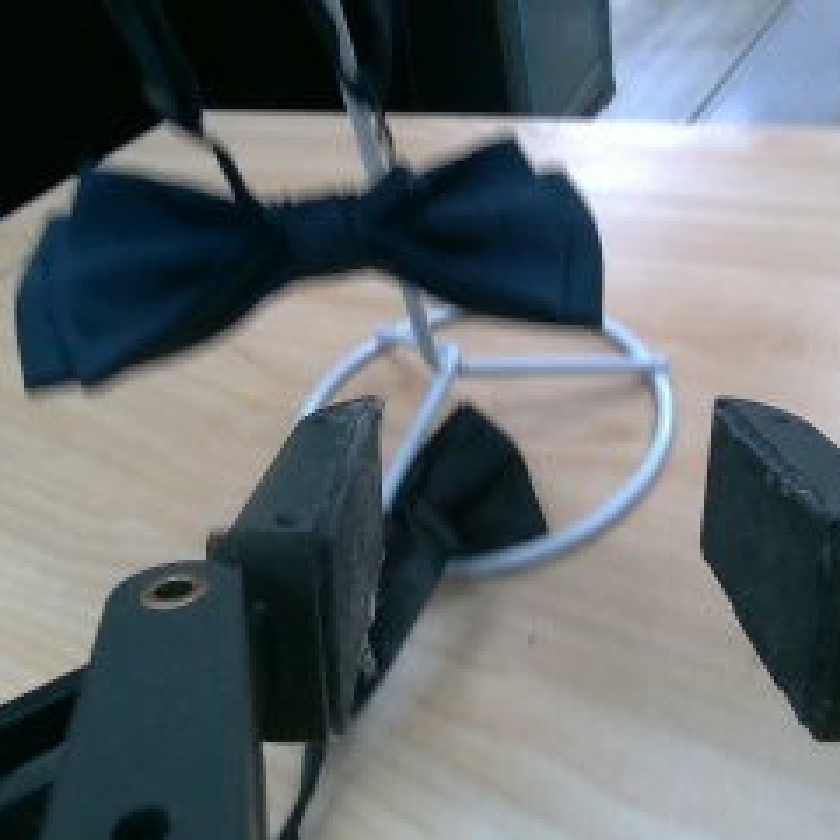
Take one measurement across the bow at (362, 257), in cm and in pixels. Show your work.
Real size ≈ 11.3 cm
Opposite edges: (25, 283), (597, 240)
Size in pixels = √((597 - 25)² + (283 - 240)²) = 574 px
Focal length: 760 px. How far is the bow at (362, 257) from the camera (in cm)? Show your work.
Depth = focal length × real size / size in pixels = 760 × 11.3 / 574 = 15.0 cm
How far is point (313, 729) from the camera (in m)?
0.076
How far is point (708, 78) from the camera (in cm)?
208.7
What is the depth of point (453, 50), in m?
1.377
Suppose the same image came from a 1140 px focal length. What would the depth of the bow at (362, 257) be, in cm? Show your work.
Depth = focal length × real size / size in pixels = 1140 × 11.3 / 574 = 22.4 cm
